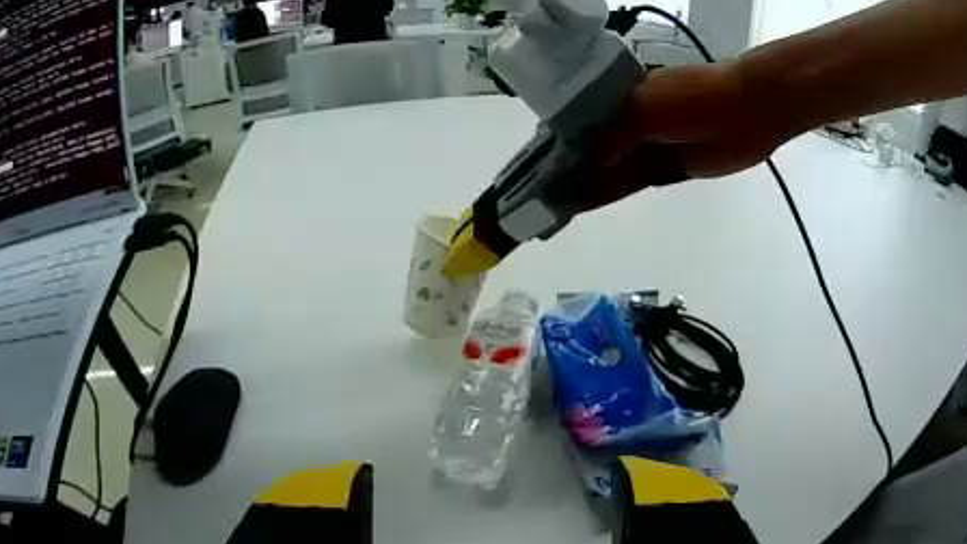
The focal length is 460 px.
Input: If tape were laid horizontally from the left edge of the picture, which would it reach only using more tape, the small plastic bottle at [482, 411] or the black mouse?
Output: the small plastic bottle
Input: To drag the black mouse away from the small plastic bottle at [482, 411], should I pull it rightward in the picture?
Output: no
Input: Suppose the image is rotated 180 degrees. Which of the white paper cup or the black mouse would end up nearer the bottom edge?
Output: the white paper cup
